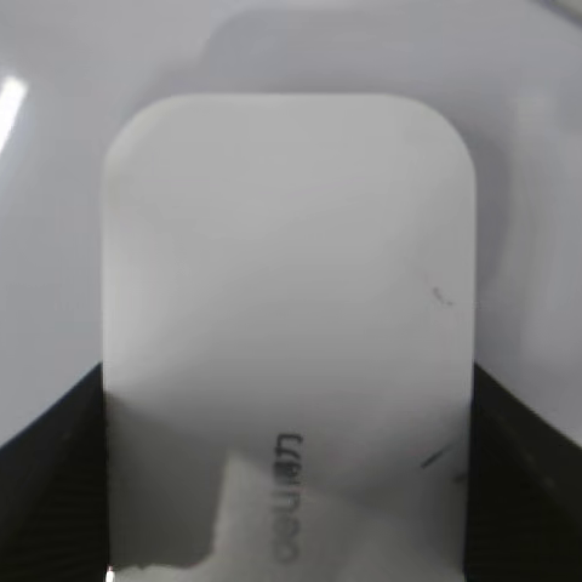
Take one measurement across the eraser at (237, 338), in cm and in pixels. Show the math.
Physical size ≈ 6.1 cm
Edge pixels: (103, 338), (474, 338)
Size in pixels = 474 - 103 = 371 px
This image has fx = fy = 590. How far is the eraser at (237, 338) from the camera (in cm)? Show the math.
Distance = focal length × physical size / size in pixels = 590 × 6.1 / 371 = 9.7 cm
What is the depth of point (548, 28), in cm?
11.0
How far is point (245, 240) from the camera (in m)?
0.098
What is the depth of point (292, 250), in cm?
9.7
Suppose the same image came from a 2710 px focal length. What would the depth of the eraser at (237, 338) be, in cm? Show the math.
Distance = focal length × physical size / size in pixels = 2710 × 6.1 / 371 = 44.6 cm
